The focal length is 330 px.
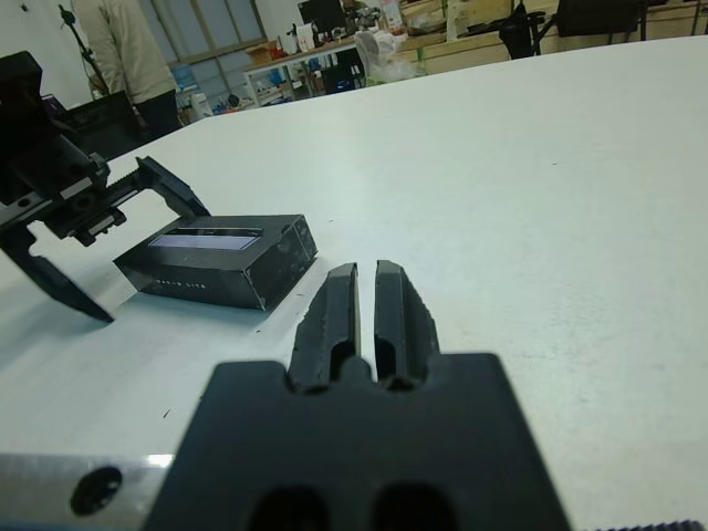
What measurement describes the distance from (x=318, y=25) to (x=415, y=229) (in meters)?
4.258

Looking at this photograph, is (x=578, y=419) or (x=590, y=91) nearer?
(x=578, y=419)

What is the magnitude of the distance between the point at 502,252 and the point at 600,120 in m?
0.206

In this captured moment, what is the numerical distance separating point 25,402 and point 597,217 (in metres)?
0.301

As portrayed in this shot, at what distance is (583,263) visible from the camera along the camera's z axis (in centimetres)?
14.4

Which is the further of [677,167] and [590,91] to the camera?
[590,91]

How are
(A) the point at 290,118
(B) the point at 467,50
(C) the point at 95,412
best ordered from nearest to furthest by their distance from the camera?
(C) the point at 95,412 < (A) the point at 290,118 < (B) the point at 467,50

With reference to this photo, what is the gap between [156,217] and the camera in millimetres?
340

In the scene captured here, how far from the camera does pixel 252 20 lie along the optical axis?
163.09 inches

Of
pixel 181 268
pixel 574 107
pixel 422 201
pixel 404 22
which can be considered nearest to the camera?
pixel 181 268

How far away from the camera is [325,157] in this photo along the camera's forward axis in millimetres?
365

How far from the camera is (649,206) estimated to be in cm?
16.6

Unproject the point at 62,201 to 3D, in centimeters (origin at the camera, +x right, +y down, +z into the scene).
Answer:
(-18.0, -4.9, 19.1)

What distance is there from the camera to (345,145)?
384 mm

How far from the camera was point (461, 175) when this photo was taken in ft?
0.813

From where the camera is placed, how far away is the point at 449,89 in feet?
1.580

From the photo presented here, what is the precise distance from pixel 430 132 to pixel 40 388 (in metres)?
0.369

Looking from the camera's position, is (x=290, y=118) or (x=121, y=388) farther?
(x=290, y=118)

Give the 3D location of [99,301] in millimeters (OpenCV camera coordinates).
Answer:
(-182, 12, 223)

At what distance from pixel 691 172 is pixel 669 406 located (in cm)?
16.8

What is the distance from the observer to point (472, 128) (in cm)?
32.5

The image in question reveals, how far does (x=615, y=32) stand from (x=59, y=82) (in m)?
4.077

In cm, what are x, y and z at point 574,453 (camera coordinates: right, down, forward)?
(5.6, 4.5, 8.8)
